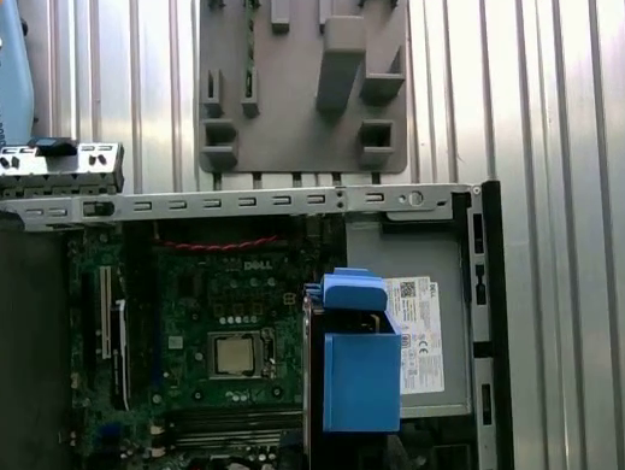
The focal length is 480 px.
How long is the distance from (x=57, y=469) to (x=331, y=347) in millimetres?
414

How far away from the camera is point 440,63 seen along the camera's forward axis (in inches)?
19.48

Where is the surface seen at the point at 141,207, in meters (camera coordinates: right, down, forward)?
(-0.108, -0.017, 0.302)

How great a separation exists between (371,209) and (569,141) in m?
0.30

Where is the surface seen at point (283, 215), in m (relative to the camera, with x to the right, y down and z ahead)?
(-0.018, -0.012, 0.306)

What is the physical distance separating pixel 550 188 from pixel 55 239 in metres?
0.49

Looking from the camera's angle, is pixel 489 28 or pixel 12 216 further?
pixel 489 28

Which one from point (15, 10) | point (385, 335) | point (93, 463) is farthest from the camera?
point (15, 10)

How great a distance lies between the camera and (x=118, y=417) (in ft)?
1.44

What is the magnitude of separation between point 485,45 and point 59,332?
0.50 m

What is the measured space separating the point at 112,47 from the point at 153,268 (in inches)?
8.99

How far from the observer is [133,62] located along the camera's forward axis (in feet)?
1.59

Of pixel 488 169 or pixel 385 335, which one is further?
pixel 488 169

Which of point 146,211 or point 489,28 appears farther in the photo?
point 489,28

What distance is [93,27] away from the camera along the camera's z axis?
0.49 meters

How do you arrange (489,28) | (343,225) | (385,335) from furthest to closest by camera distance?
(489,28)
(343,225)
(385,335)

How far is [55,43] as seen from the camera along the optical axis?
48.6 centimetres

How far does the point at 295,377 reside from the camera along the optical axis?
0.45 meters

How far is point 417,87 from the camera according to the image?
0.49 metres

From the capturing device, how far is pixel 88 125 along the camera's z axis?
47.8 centimetres

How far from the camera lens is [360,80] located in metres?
0.48

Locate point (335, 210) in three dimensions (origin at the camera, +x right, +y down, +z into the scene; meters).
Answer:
(0.015, -0.015, 0.306)

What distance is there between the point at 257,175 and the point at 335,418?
0.38 metres
